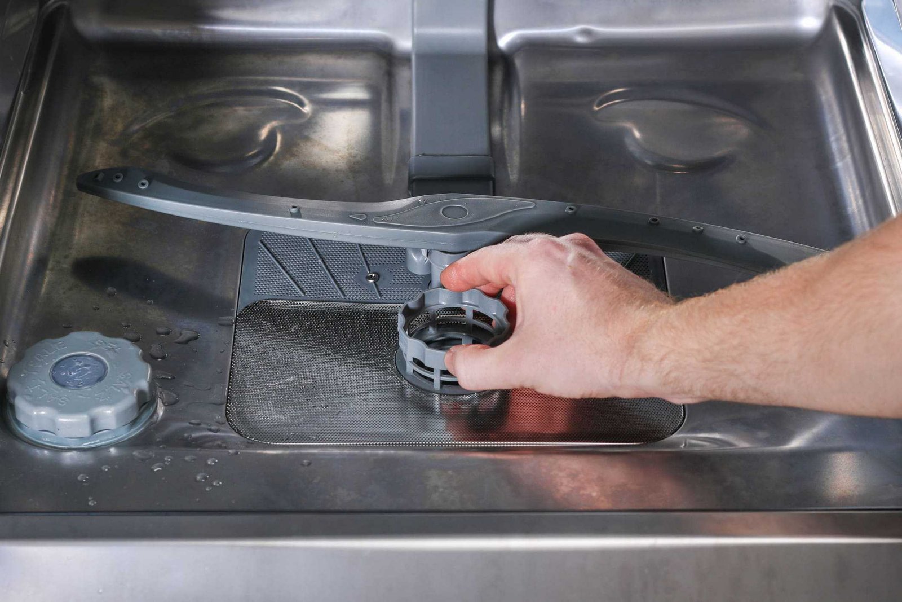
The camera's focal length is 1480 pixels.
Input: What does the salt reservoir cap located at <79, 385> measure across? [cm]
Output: Somewhere near 7.4cm.
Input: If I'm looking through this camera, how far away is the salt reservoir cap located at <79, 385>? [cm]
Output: Roughly 77.8cm from the viewpoint.
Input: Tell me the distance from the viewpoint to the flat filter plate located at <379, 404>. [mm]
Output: Somewhere near 821mm.
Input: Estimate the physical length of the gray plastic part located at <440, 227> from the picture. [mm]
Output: It comes to about 418mm.
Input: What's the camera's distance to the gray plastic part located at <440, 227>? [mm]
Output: About 827mm from the camera.
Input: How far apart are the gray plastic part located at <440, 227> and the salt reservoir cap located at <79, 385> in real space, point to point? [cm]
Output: About 21.4cm.
